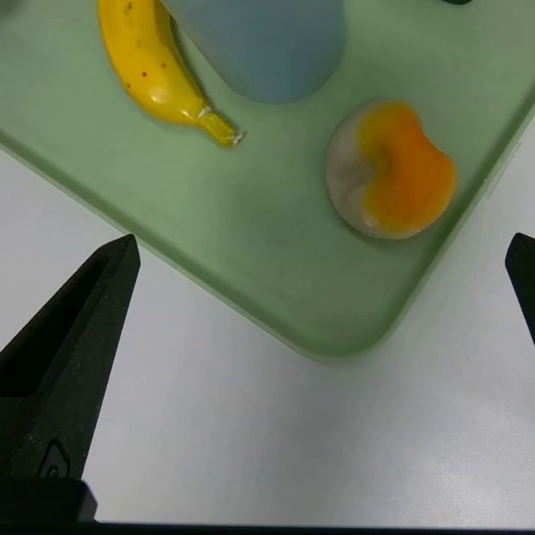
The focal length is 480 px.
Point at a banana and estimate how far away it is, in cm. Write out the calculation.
Pixel: (154, 76)
Edge pixels: (129, 95), (183, 62)
Apparent size = sqrt((183 - 129)^2 + (95 - 62)^2) = 63 px
Actual size ≈ 3.1 cm
Distance from the camera = focal length * actual size / apparent size = 480 * 3.1 / 63 = 23.6 cm
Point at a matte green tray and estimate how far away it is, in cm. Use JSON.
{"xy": [227, 210], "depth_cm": 25.3}
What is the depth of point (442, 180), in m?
0.197
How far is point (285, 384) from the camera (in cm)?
24.3
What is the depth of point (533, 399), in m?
0.220
